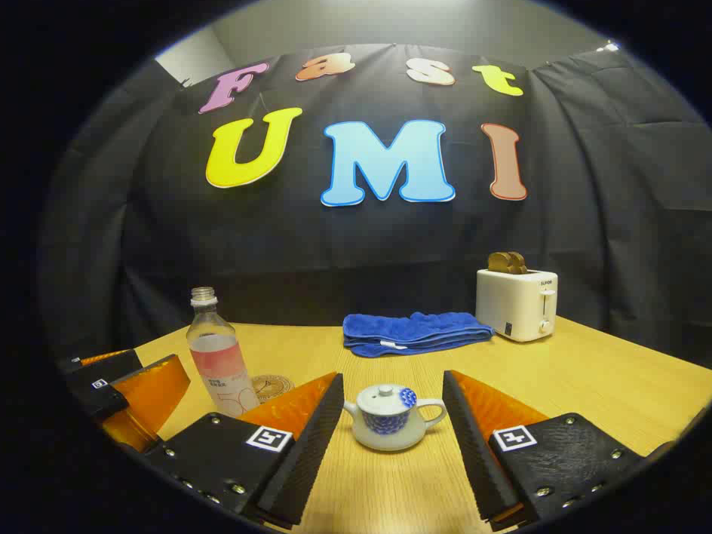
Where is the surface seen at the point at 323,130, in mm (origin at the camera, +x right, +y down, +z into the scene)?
(-121, -493, 650)

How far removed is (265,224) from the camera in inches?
25.95

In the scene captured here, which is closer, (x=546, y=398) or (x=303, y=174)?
(x=546, y=398)

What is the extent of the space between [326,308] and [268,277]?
0.658 ft

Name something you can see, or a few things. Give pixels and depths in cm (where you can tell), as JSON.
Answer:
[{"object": "small white teapot", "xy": [391, 420], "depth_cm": 17.6}, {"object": "bottle", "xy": [217, 357], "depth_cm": 20.2}, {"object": "round coaster", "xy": [272, 387], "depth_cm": 31.4}, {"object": "white toaster", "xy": [517, 302], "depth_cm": 40.5}, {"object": "folded blue towel", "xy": [412, 331], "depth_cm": 50.8}, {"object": "wooden table", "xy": [610, 387]}]

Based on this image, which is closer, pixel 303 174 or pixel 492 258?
pixel 492 258

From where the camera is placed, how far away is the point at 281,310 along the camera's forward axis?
679 mm

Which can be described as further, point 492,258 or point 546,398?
point 492,258

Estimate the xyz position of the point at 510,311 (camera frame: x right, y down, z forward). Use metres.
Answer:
(0.323, 0.107, 0.425)

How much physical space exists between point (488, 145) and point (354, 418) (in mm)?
882

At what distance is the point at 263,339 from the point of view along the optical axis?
56.1 cm

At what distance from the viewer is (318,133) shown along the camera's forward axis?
0.650 m

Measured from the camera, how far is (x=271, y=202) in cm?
65.5

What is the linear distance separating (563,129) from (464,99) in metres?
0.438

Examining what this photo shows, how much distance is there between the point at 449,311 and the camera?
643 millimetres

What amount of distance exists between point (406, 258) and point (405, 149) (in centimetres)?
37.3

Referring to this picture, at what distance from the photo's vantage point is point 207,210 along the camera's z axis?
0.662m

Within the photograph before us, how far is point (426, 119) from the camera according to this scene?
2.071ft
